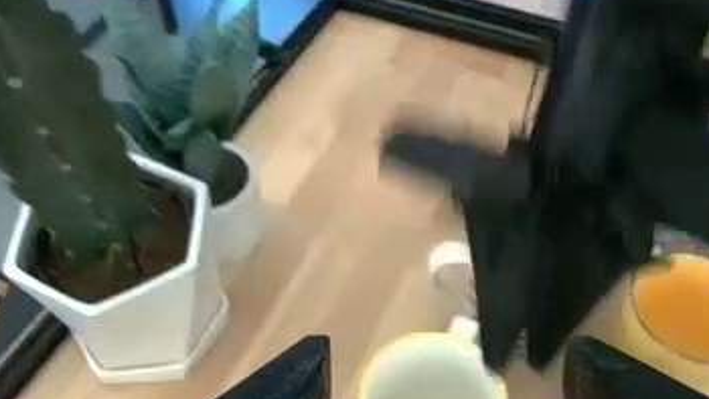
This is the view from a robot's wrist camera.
Between the spot at pixel (45, 268) and the cactus near (63, 138), the distance is 5.8 in.
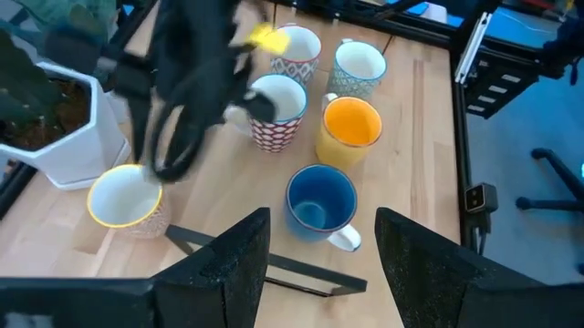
Between the white hexagonal pot near (64, 128) and the spot at pixel (280, 95), the distance is 11.3 in.
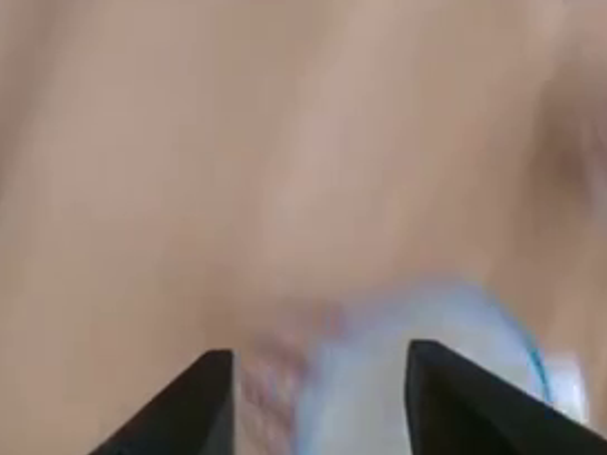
Between the spot at pixel (213, 413) and the spot at pixel (420, 114), the distance is 12.3 in.
